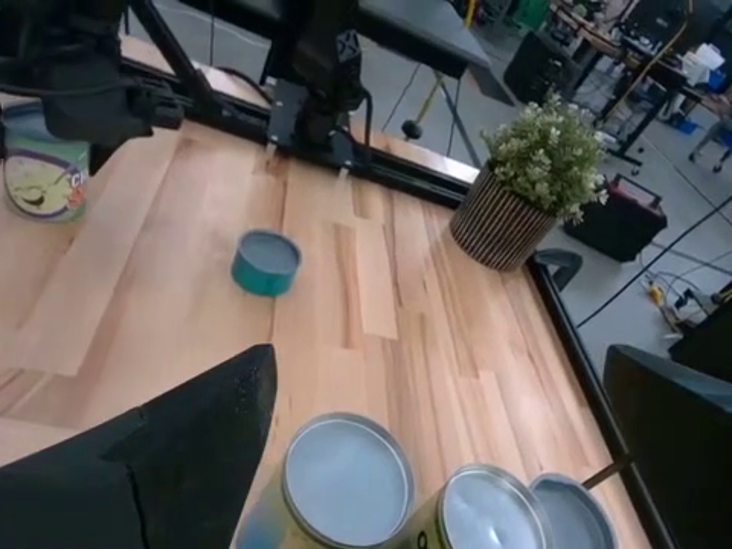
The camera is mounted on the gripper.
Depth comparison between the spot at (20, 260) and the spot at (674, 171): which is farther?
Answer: That would be the spot at (674, 171).
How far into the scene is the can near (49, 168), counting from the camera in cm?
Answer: Its depth is about 43cm.
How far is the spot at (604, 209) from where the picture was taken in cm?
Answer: 285cm.
